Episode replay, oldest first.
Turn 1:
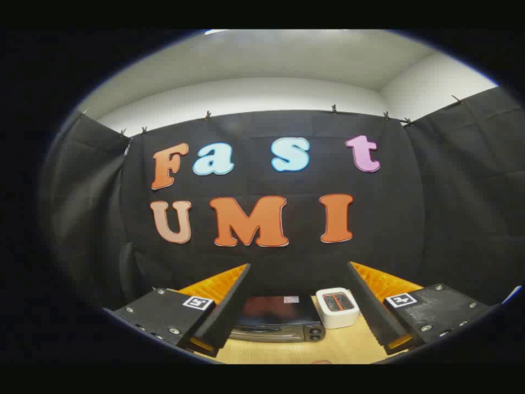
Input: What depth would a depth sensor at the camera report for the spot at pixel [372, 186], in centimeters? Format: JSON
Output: {"result_cm": 82.9}
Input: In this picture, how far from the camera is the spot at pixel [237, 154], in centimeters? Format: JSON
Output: {"result_cm": 92.8}
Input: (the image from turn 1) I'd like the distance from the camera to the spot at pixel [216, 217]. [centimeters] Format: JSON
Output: {"result_cm": 91.3}
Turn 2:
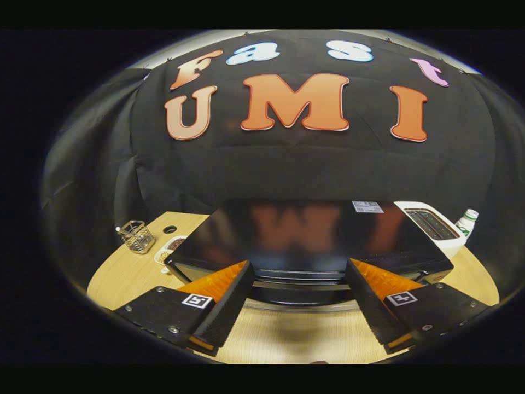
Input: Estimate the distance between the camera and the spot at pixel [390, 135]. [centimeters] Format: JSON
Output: {"result_cm": 52.2}
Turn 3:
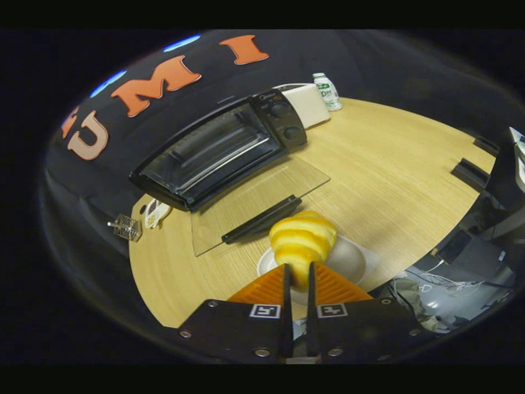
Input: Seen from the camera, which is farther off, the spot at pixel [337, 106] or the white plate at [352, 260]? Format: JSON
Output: {"result": "spot at pixel [337, 106]"}
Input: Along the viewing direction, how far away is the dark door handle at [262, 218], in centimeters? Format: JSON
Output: {"result_cm": 28.0}
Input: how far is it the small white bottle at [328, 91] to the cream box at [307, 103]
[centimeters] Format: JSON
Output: {"result_cm": 12.3}
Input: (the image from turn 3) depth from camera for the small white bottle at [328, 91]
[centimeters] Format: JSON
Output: {"result_cm": 43.9}
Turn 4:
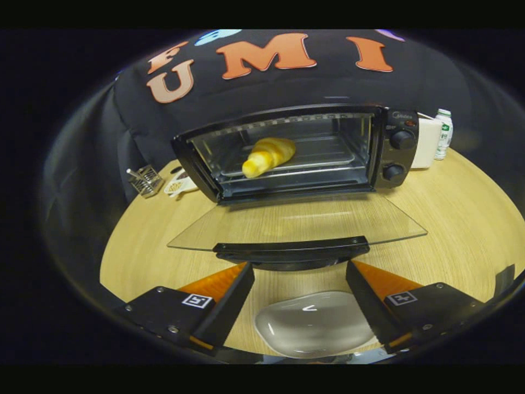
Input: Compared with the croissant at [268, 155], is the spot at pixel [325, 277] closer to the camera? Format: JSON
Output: {"result": true}
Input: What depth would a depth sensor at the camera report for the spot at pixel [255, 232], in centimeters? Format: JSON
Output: {"result_cm": 31.5}
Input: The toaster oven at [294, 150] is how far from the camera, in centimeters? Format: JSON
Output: {"result_cm": 35.7}
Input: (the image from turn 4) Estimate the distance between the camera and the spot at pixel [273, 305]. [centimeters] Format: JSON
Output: {"result_cm": 18.9}
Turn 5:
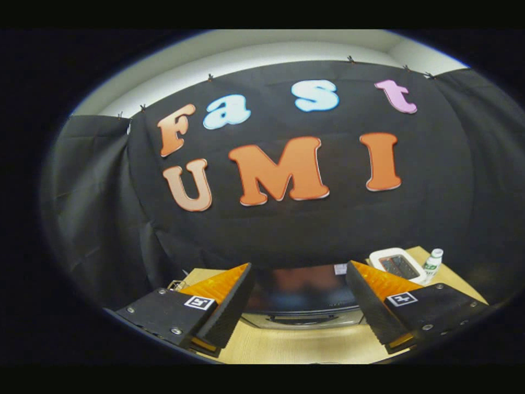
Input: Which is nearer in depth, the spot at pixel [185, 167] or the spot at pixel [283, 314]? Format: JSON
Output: {"result": "spot at pixel [283, 314]"}
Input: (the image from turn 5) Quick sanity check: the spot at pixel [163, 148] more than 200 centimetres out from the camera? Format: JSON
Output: {"result": false}
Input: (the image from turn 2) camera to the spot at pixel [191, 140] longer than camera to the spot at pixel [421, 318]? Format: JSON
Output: {"result": true}
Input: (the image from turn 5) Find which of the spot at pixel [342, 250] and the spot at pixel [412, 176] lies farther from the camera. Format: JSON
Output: {"result": "spot at pixel [342, 250]"}
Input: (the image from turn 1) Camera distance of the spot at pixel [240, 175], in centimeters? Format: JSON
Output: {"result_cm": 91.5}
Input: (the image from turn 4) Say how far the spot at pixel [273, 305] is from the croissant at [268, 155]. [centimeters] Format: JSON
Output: {"result_cm": 26.6}
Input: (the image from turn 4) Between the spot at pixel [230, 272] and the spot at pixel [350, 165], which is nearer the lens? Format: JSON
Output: {"result": "spot at pixel [230, 272]"}
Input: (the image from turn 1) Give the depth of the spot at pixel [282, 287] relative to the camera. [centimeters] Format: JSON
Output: {"result_cm": 84.2}
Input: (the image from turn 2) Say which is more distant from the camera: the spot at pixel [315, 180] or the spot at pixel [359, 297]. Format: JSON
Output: {"result": "spot at pixel [315, 180]"}
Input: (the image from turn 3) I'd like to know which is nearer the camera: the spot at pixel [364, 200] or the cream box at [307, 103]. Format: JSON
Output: {"result": "spot at pixel [364, 200]"}
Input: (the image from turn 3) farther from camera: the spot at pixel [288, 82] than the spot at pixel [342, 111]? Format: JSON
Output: {"result": true}
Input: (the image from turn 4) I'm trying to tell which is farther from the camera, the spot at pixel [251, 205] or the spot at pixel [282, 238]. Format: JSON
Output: {"result": "spot at pixel [251, 205]"}
